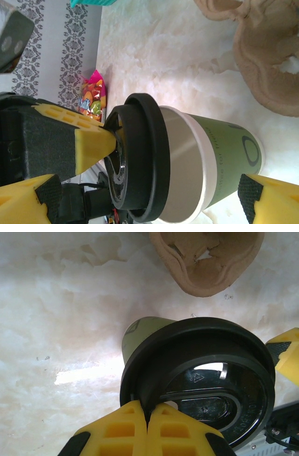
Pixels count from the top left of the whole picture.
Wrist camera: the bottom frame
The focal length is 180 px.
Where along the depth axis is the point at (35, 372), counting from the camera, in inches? About 7.9 in
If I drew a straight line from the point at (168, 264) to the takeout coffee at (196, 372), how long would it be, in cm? About 11.3 cm
